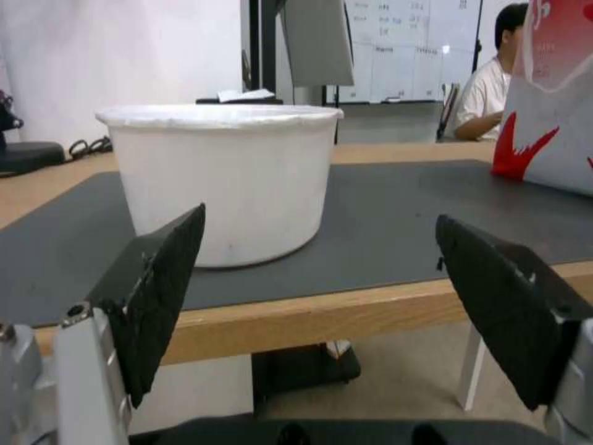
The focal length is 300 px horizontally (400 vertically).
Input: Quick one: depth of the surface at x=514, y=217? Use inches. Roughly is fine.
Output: about 16 inches
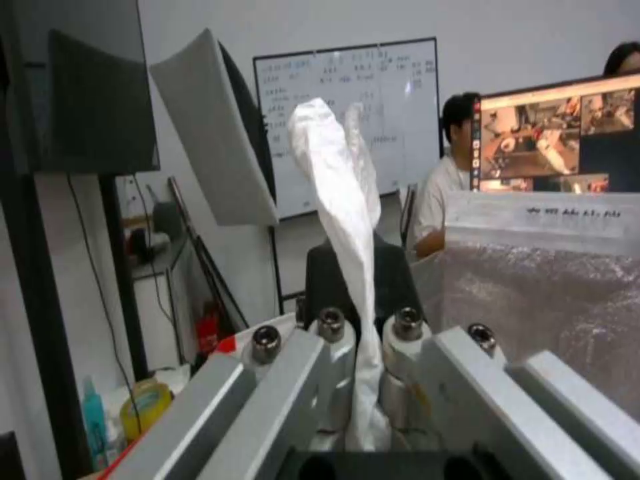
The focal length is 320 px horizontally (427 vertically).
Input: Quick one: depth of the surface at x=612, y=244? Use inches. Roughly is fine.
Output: about 8 inches
